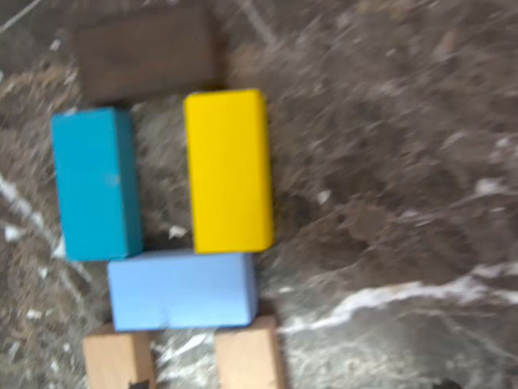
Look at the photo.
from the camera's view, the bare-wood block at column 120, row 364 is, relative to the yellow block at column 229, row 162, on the left.
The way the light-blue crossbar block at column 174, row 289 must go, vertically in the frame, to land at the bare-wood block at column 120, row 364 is down.
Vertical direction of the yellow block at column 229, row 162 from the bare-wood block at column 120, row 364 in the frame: up
